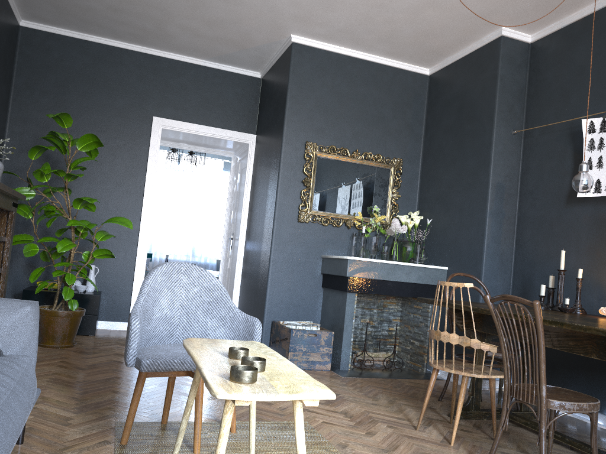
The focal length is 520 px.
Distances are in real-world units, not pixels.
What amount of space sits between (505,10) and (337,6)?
1320 mm

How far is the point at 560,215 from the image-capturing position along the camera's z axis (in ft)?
13.1

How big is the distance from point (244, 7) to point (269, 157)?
1.42 metres

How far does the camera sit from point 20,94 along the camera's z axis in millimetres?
5211

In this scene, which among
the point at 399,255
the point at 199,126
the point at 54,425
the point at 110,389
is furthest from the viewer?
the point at 199,126

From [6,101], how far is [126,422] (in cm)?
408

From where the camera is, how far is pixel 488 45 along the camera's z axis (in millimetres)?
4570

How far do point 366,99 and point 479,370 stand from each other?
314cm

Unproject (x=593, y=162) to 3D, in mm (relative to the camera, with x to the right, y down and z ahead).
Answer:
(2016, -508, 3644)

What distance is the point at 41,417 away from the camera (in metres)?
2.54

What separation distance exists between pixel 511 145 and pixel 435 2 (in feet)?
4.34

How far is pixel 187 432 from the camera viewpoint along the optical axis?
2515 millimetres

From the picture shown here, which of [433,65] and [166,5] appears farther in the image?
[433,65]

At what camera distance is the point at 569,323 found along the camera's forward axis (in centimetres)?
227

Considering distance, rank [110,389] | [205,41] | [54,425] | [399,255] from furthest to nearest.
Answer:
[205,41] → [399,255] → [110,389] → [54,425]

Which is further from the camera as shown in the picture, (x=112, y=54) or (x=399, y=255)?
(x=112, y=54)

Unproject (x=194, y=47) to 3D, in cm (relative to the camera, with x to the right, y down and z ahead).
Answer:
(-113, -196, 546)

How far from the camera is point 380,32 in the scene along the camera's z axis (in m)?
4.69

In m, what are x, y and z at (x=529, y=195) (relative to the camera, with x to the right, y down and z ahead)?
(1.86, -0.32, 4.32)

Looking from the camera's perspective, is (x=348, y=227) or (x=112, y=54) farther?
(x=112, y=54)

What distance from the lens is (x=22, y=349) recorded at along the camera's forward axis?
6.84 feet

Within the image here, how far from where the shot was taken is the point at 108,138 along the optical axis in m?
5.47

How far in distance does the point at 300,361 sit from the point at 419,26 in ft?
9.90
